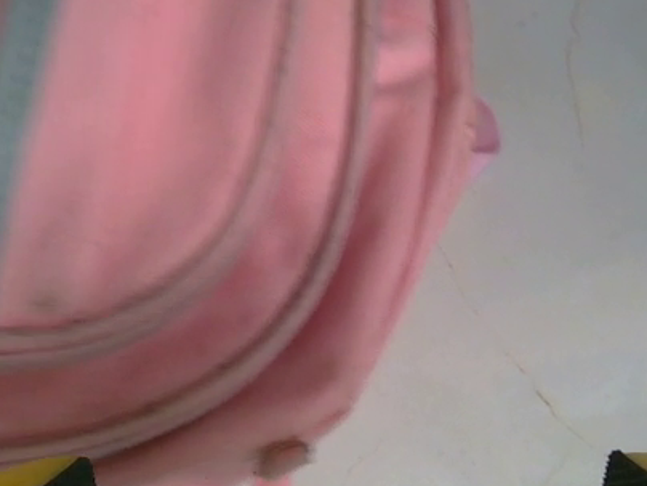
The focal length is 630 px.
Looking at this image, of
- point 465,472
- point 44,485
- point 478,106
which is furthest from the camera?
point 478,106

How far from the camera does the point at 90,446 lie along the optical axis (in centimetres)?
15.8

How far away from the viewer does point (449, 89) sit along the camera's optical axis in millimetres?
198

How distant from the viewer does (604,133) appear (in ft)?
1.170

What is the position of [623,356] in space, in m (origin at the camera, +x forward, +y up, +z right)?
(0.312, -0.057, 0.152)

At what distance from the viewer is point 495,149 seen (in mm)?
319

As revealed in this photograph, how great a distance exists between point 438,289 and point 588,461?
0.107 meters

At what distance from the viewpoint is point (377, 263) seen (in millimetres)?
185

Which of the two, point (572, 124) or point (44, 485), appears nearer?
point (44, 485)

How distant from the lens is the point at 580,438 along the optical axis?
0.940 feet

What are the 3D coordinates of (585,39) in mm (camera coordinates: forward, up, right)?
(375, 123, 158)

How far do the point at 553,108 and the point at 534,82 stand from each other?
0.018 meters

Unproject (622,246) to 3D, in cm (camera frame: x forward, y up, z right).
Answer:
(33.5, -0.2, 16.2)

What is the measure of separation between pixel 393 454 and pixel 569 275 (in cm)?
13.5

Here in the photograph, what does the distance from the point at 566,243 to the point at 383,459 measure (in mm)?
151

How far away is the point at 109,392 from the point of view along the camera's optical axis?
159 millimetres

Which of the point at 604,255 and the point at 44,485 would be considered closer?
the point at 44,485

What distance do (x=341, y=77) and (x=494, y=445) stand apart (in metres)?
0.175

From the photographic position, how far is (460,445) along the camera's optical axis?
26.0cm

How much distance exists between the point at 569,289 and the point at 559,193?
0.171 ft

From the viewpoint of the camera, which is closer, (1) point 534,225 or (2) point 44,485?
(2) point 44,485

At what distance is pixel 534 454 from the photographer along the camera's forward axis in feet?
0.899

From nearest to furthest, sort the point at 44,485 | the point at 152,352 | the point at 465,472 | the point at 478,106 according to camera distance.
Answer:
the point at 44,485
the point at 152,352
the point at 465,472
the point at 478,106
